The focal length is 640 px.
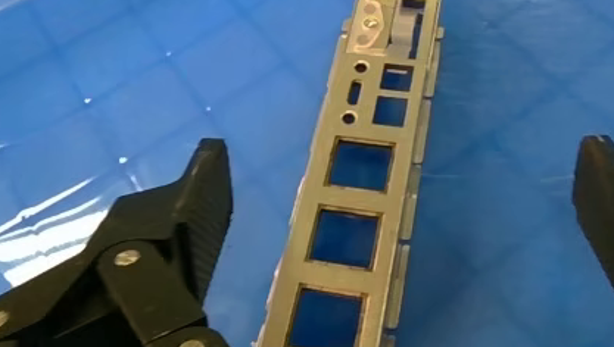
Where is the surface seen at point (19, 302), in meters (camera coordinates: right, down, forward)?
(-0.046, 0.021, 0.110)

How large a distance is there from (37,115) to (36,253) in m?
0.051

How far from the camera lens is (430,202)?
181 mm

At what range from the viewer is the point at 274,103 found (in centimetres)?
20.6

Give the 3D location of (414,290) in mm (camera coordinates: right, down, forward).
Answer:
(29, 31, 170)

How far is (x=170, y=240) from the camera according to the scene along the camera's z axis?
0.123 meters

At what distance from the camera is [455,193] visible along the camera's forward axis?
0.181 m

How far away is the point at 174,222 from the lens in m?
0.127

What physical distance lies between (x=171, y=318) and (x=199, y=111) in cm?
11.8

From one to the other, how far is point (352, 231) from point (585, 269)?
0.062m

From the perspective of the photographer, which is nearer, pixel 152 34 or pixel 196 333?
pixel 196 333

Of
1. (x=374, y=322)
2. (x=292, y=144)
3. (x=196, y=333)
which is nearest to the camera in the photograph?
(x=196, y=333)

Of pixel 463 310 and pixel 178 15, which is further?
pixel 178 15

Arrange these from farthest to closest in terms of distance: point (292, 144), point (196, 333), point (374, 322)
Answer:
point (292, 144) > point (374, 322) > point (196, 333)

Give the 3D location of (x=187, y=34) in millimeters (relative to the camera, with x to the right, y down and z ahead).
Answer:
(-41, -49, 227)

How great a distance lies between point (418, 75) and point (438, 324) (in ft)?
0.219

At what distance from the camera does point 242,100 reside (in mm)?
209

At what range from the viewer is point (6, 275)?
0.193 meters

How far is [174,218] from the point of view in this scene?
129mm

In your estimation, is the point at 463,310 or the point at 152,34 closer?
the point at 463,310

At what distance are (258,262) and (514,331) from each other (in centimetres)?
7.0

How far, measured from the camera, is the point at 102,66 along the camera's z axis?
8.89 inches
